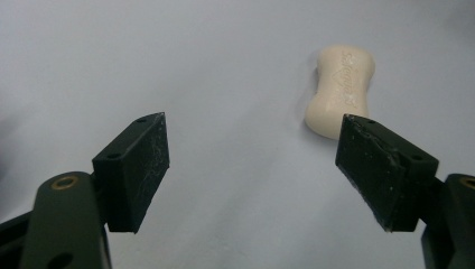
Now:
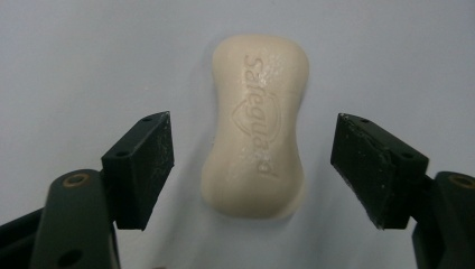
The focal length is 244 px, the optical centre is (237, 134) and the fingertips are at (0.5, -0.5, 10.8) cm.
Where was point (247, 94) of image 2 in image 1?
[342, 68]
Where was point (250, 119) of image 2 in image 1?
[343, 79]
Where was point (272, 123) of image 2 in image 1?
[355, 83]
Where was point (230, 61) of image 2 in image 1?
[332, 52]
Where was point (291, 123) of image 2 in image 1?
[365, 87]
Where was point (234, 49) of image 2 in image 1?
[335, 48]
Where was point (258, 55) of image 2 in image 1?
[349, 52]
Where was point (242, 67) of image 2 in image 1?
[340, 55]
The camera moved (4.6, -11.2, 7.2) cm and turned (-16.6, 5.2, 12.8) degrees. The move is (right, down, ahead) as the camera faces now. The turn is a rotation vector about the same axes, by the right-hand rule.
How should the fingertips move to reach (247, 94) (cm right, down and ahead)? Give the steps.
Same point in image 1: (342, 68)
Lens distortion: small
Corrected for the turn = (342, 68) rotated by (16.6, -5.2, -12.8) degrees = (303, -36)
Disparity in y = -36 − 94 = -130 px
Pixels from centre = -36 − 134 = -170 px
Depth = (focal length × move down − pixels from centre × move ahead) / disparity = (244 × (-11.2) − (-170) × 7.2) / (-130) = (-2732.8 − (-1224)) / (-130) = -1508.8 / (-130) = 11.6 cm
Right of the camera = (x − centre x) × depth / focal length = (247 − 237) × 11.6 / 244 = 0.5 cm
Down from the camera = (y − centre y) × depth / focal length = (94 − 134) × 11.6 / 244 = -1.9 cm
From the fingertips = (right, down, depth) − fingertips = (0.5, -1.9, 11.6) − (0.5, -0.5, 10.8) = (0.0, -1.4, 0.8) cm
Between the fingers? maybe
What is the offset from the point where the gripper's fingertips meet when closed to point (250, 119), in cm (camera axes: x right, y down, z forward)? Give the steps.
Same point in image 1: (343, 79)
Lens distortion: small
Corrected for the turn = (343, 79) rotated by (16.6, -5.2, -12.8) degrees = (305, -22)
Disparity in y = -22 − 119 = -141 px
Pixels from centre = -22 − 134 = -156 px
Depth = (focal length × move down − pixels from centre × move ahead) / disparity = (244 × (-11.2) − (-156) × 7.2) / (-141) = (-2732.8 − (-1123.2)) / (-141) = -1609.6 / (-141) = 11.4 cm
Right of the camera = (x − centre x) × depth / focal length = (250 − 237) × 11.4 / 244 = 0.6 cm
Down from the camera = (y − centre y) × depth / focal length = (119 − 134) × 11.4 / 244 = -0.7 cm
From the fingertips = (right, down, depth) − fingertips = (0.6, -0.7, 11.4) − (0.5, -0.5, 10.8) = (0.1, -0.2, 0.6) cm
Between the fingers? maybe
